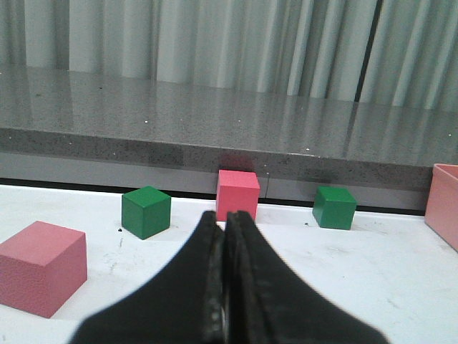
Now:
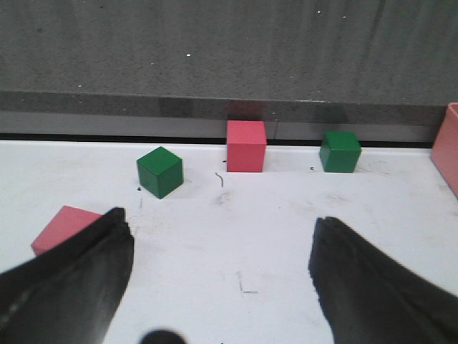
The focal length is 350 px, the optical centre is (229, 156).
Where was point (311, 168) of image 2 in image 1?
[306, 223]
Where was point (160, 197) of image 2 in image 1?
[143, 238]
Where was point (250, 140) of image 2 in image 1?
[243, 184]
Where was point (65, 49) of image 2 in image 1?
[61, 107]
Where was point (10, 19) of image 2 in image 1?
[10, 87]
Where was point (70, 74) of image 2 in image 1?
[63, 121]
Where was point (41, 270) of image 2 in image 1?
on the gripper
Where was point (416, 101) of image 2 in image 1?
[402, 162]
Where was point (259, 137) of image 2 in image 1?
[252, 182]
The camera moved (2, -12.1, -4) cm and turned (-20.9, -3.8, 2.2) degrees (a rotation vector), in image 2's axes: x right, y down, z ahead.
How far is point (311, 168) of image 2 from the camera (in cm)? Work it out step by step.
Same point in image 1: (306, 223)
Lens distortion: small
Corrected for the turn = (306, 223) rotated by (20.9, 3.8, -2.2) degrees = (331, 90)
Disparity in y = 90 - 168 = -78 px
Pixels from centre = 90 - 156 = -66 px
Depth = (focal length * move down - pixels from centre * move ahead) / disparity = (350 * (-12.1) - (-66) * (-4)) / (-78) = (-4235 - 264) / (-78) = -4499 / (-78) = 57.7 cm
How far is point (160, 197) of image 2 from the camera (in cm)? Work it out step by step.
Same point in image 1: (143, 238)
Lens distortion: small
Corrected for the turn = (143, 238) rotated by (20.9, 3.8, -2.2) degrees = (170, 111)
Disparity in y = 111 - 197 = -86 px
Pixels from centre = 111 - 156 = -45 px
Depth = (focal length * move down - pixels from centre * move ahead) / disparity = (350 * (-12.1) - (-45) * (-4)) / (-86) = (-4235 - 180) / (-86) = -4415 / (-86) = 51.3 cm
